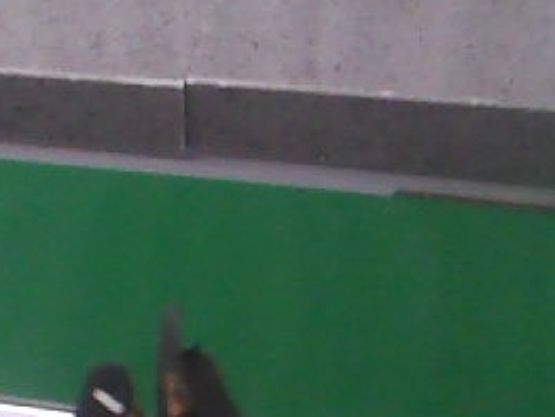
> Is the gap between the camera and the spot at pixel (98, 284) smaller than 37 inches?
Yep.
> Is the gap between the camera and the spot at pixel (289, 200) smaller than 40 inches?
Yep.
> Is the gap between the camera and the spot at pixel (49, 379) smaller than 8 inches?
Nope.
> Is the gap between the camera and the spot at pixel (539, 37) smaller than 10 inches?
Nope.
> Is the gap between the camera and the spot at pixel (522, 89) smaller than 30 inches?
Yep.
> Is the gap between the camera and the spot at pixel (51, 382) smaller than 30 inches?
Yep.
